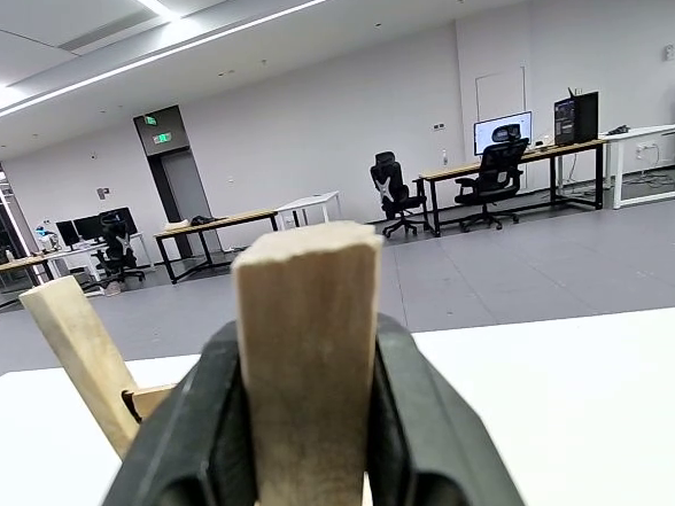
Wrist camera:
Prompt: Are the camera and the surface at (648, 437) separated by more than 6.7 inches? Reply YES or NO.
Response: YES

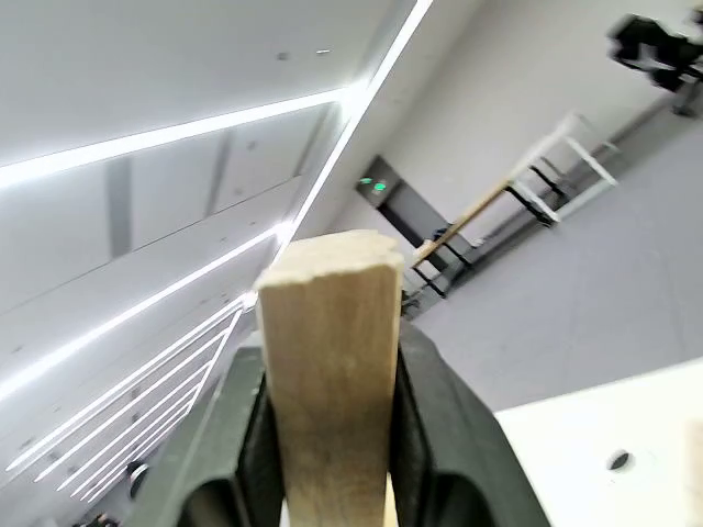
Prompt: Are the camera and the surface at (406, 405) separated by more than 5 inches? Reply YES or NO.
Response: NO

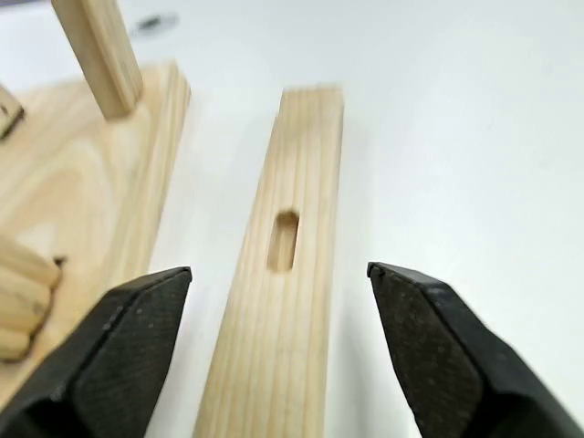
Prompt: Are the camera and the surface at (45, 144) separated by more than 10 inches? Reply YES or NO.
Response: NO

